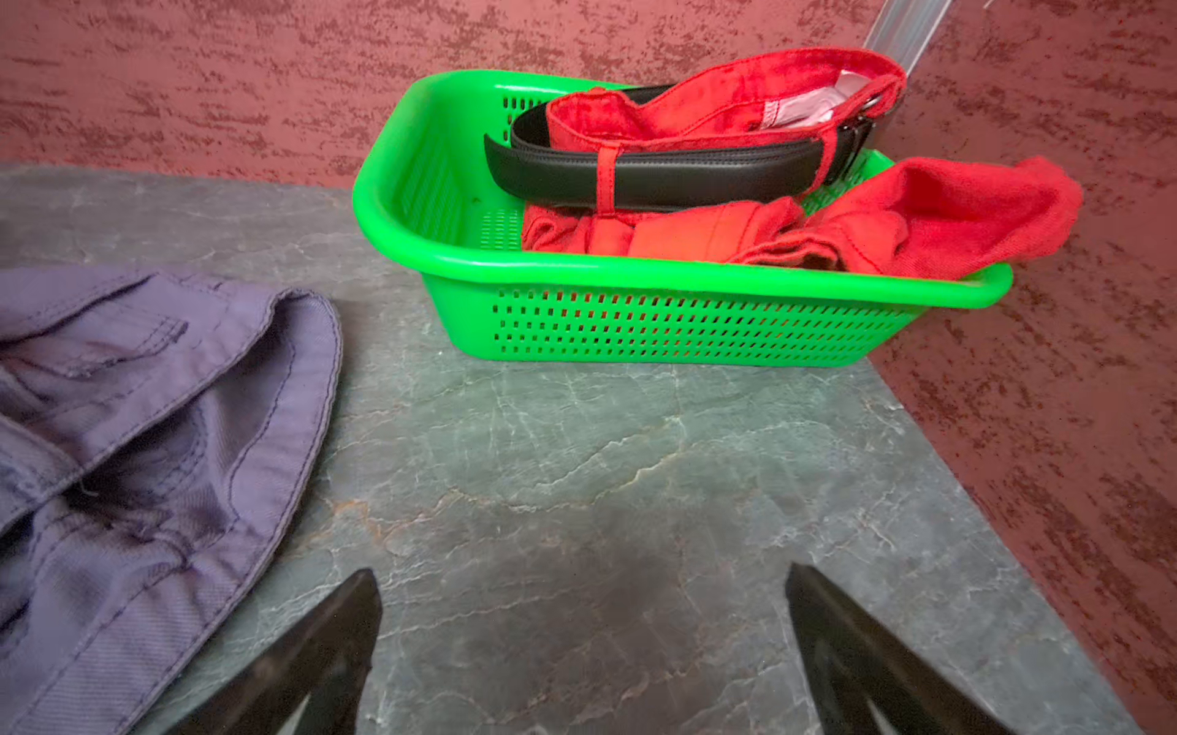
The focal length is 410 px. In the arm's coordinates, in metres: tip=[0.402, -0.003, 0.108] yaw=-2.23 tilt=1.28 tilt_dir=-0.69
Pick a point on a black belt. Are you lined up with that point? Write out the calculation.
Black belt: pixel (676, 179)
Going straight down, the gripper lands at: (557, 691)
Offset right in the image ~ 0.058 m
Offset up in the image ~ 0.239 m
Image right, in the arm's axes = (cos(yaw), sin(yaw)) = (cos(-2.23), sin(-2.23)) = (-0.612, -0.790)
Image up, in the arm's axes = (-sin(yaw), cos(yaw)) = (0.790, -0.612)
Move = offset right * image right + offset up * image up = 0.058 * (-0.612, -0.790) + 0.239 * (0.790, -0.612) = (0.153, -0.192) m
New position = tip + move = (0.402, -0.003) + (0.153, -0.192) = (0.555, -0.195) m
Distance to move = sqrt(0.153**2 + (-0.192)**2) = 0.246 m
Lined up (within 0.02 m)? 0.246 >= 0.02, so no
